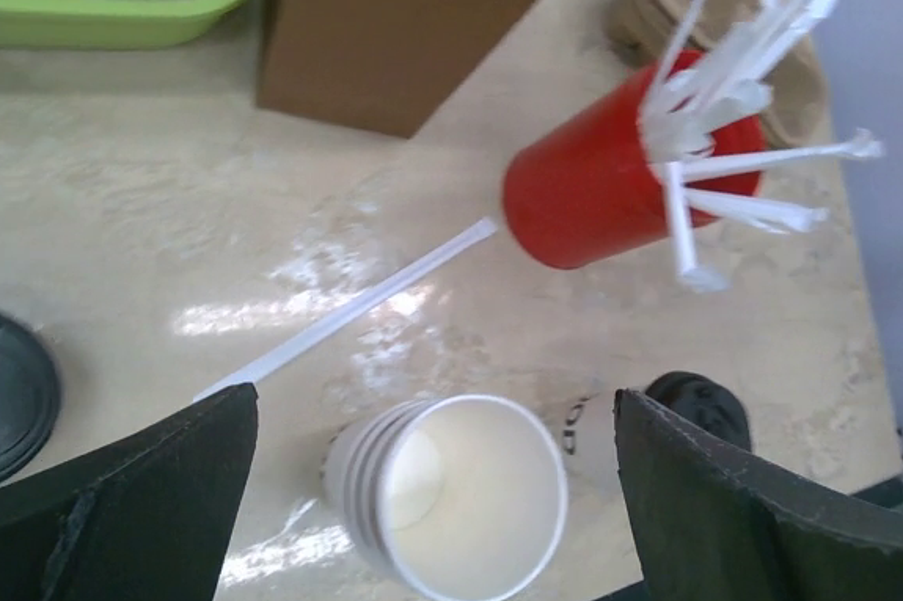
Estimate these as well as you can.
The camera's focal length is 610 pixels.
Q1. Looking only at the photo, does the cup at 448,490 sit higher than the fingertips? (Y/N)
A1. N

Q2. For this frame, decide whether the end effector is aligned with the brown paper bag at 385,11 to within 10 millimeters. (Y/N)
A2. N

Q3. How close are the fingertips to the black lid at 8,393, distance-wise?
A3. 272 millimeters

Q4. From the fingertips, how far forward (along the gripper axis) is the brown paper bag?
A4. 227 millimeters

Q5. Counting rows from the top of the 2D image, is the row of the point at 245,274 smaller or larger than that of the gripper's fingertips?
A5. smaller

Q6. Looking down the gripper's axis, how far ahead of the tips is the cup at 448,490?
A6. 77 millimeters

